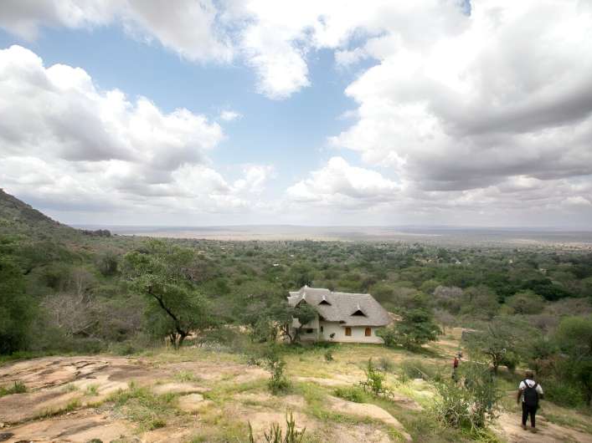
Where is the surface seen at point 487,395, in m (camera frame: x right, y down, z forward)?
(4.87, 4.46, 8.24)

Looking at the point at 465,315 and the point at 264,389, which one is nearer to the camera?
the point at 264,389

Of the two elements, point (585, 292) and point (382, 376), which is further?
point (585, 292)

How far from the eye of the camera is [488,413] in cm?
842

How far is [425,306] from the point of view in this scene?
43243mm

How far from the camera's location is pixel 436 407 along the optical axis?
27.9 feet

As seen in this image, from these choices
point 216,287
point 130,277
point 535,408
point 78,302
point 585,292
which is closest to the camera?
point 535,408

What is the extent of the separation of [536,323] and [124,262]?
1541 inches

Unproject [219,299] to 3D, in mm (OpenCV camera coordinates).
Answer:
(-7717, 7956, 31936)

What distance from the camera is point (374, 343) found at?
30030 mm

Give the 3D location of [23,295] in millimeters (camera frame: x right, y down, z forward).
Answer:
(-12248, 3357, 13979)

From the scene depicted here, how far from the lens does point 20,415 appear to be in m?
6.56

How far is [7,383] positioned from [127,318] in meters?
16.6

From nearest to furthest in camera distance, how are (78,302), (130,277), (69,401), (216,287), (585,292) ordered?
(69,401) → (130,277) → (78,302) → (216,287) → (585,292)

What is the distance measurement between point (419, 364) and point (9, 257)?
22725mm

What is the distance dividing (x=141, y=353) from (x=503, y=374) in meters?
23.7

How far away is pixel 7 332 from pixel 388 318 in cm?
2835

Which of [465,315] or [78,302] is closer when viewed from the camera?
[78,302]

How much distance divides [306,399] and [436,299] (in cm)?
4593

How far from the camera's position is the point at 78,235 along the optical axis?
244 feet

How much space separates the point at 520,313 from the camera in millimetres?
42488

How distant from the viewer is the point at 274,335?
25.5 m

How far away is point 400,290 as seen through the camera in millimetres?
49050
